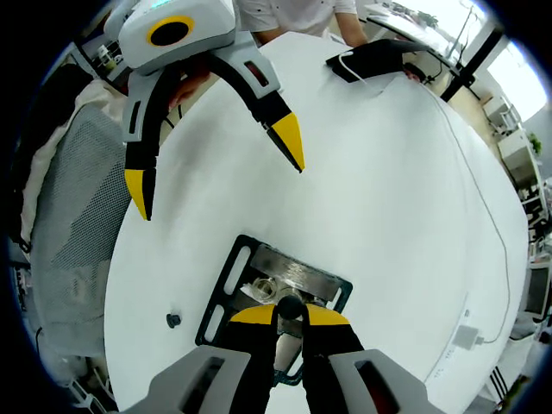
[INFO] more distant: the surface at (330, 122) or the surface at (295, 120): The surface at (330, 122).
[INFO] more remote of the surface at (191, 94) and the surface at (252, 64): The surface at (191, 94).
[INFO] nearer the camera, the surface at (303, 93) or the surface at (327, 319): The surface at (327, 319).
